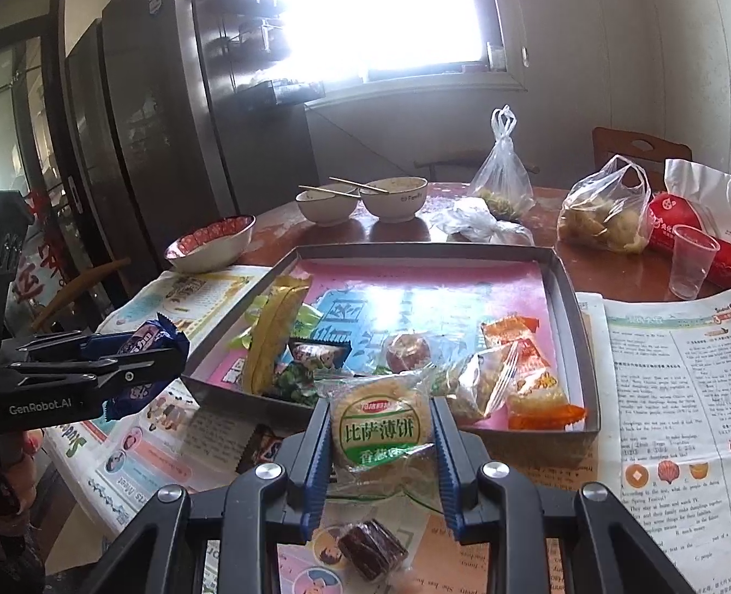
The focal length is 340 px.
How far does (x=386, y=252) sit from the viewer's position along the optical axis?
0.38 meters

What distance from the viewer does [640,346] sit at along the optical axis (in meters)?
0.22

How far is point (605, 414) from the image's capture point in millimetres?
178

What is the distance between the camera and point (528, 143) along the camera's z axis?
110.8 centimetres

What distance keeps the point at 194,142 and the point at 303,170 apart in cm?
56.9

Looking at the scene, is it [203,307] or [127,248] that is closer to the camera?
[203,307]

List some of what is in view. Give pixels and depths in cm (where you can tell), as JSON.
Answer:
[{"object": "small dark candy", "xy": [372, 547], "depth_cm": 12.6}, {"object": "clear green-labelled biscuit packet", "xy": [379, 428]}, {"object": "clear cup", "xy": [690, 260]}]

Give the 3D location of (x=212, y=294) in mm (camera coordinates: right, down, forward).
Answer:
(-216, -6, 439)

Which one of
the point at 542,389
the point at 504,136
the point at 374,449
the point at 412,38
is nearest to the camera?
the point at 374,449

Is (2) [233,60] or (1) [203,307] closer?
(1) [203,307]

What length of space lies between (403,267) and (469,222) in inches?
4.43

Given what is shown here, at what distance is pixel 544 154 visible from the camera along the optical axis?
43.35 inches

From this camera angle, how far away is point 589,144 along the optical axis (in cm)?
100.2

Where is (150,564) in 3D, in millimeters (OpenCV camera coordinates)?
(-44, 51, 39)

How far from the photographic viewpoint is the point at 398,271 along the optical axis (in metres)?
0.37

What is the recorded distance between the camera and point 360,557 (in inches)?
4.89

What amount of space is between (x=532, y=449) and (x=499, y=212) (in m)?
0.42

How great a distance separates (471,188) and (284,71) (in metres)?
0.97
